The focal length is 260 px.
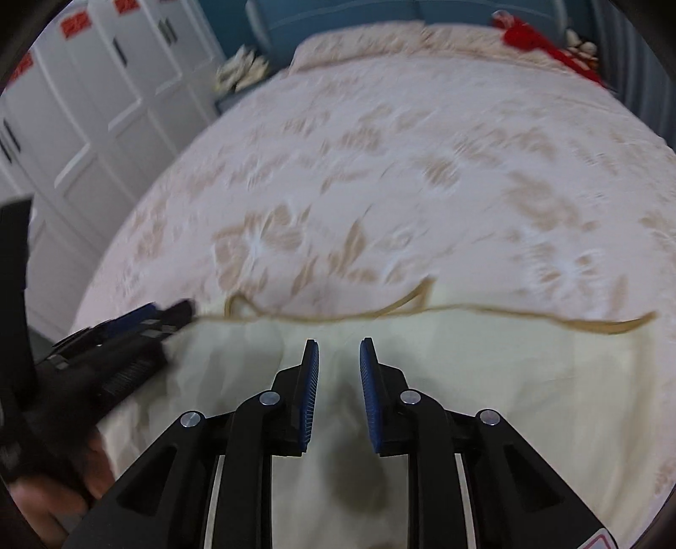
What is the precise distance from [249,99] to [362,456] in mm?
1140

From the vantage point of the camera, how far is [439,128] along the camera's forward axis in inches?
13.39

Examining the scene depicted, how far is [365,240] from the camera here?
0.250m

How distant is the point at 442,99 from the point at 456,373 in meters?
0.524

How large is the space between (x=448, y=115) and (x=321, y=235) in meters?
0.335

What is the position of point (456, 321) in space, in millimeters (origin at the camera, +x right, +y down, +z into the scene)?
(84, 26, 174)

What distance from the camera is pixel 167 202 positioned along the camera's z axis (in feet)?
1.462

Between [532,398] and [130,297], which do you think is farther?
[130,297]

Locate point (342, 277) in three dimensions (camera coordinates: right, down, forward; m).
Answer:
(0.003, -0.006, 0.233)

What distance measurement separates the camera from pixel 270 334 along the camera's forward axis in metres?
0.208

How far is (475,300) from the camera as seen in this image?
186 mm

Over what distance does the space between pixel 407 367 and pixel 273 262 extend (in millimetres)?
173

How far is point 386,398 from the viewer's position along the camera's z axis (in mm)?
79

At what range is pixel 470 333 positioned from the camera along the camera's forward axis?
0.547 ft

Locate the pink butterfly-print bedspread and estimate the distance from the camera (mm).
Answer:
(402,168), 299 mm

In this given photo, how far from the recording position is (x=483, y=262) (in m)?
0.203

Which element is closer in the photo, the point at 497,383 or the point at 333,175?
the point at 497,383

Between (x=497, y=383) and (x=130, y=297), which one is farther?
(x=130, y=297)
